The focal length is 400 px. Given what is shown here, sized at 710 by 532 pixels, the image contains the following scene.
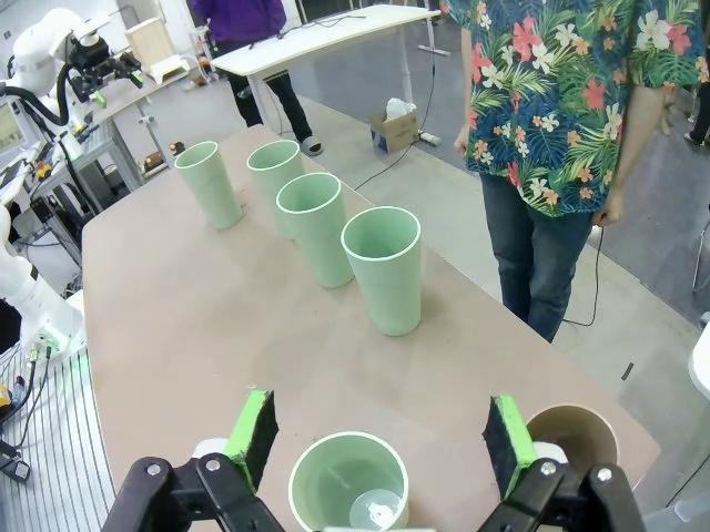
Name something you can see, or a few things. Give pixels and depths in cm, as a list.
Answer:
- brown cup (568, 436): 27.3 cm

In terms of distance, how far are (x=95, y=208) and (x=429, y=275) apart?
225.4 centimetres

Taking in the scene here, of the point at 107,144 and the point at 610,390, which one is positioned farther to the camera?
the point at 107,144

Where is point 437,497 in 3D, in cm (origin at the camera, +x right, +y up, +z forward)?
(8.7, -23.3, 37.3)

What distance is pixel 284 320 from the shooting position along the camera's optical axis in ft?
1.895

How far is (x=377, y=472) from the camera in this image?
0.338m

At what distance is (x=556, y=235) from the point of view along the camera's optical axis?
77.9 cm

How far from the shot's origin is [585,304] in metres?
1.491

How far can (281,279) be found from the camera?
0.637 m

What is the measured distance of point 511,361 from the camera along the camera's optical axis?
1.514 feet

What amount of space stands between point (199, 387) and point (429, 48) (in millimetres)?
4513

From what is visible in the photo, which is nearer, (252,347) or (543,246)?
(252,347)

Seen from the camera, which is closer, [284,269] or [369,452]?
[369,452]

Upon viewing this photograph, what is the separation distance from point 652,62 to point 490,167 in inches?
15.77

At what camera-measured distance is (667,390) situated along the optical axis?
1140 millimetres

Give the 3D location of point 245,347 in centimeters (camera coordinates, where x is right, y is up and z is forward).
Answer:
(-16.1, -10.1, 55.8)

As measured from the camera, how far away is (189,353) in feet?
1.873

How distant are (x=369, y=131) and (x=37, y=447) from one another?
8.996ft
